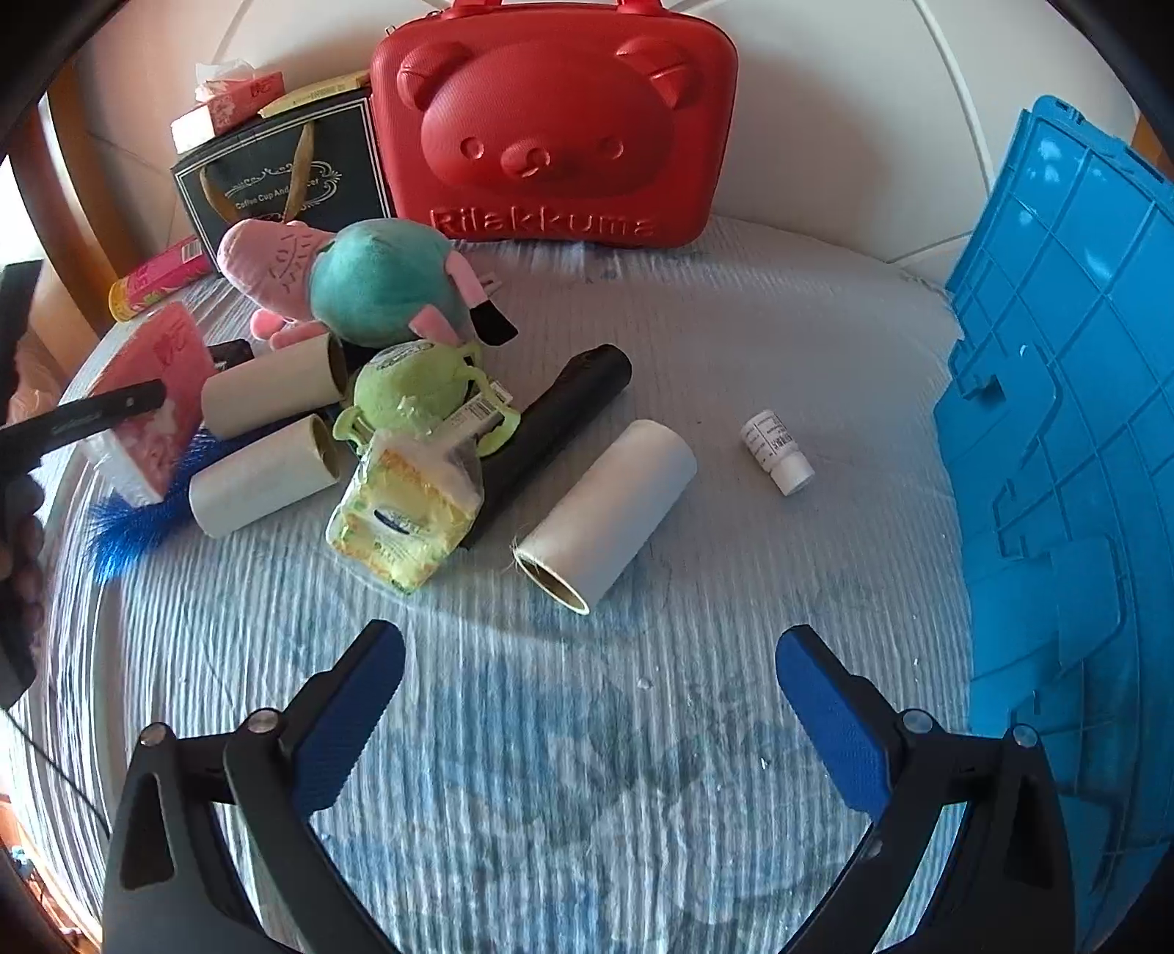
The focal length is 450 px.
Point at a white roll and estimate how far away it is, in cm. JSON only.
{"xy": [604, 505], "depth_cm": 21.2}
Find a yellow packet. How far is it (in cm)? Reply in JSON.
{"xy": [403, 505], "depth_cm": 19.1}
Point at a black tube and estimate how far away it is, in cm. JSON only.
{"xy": [557, 425], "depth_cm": 25.2}
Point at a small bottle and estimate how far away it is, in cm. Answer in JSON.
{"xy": [777, 452], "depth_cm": 25.7}
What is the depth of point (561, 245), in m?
0.382
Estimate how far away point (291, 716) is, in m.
0.066
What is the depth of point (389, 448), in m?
0.184
